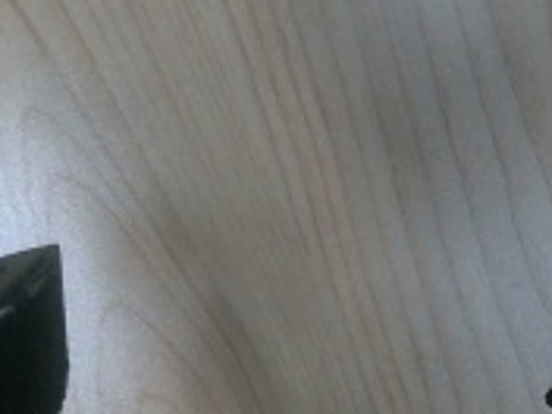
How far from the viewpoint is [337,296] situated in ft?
0.492

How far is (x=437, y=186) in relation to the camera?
5.95 inches

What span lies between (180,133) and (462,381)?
8.4 cm

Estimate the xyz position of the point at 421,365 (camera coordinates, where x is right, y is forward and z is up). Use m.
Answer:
(0.033, 0.153, -0.036)

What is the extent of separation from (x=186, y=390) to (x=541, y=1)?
114 mm

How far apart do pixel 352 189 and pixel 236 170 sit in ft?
0.083

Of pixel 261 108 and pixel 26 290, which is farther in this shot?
pixel 261 108

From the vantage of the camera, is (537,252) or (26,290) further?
(537,252)

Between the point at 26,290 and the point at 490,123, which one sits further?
the point at 490,123

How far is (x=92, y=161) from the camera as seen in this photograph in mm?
143

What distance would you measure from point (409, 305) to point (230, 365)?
4.2cm

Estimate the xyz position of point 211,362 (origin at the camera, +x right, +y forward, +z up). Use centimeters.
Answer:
(-1.4, 14.8, -3.4)

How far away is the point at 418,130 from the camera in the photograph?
0.150m

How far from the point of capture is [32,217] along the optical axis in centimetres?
14.2

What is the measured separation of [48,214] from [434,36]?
90mm

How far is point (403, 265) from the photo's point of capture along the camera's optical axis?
15.1cm

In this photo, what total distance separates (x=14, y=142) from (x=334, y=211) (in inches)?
2.72

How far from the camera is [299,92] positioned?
0.147 metres

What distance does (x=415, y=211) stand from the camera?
5.95 inches

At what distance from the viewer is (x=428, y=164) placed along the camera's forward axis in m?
0.151

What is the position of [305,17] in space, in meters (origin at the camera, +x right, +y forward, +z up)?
(0.006, 0.147, 0.039)
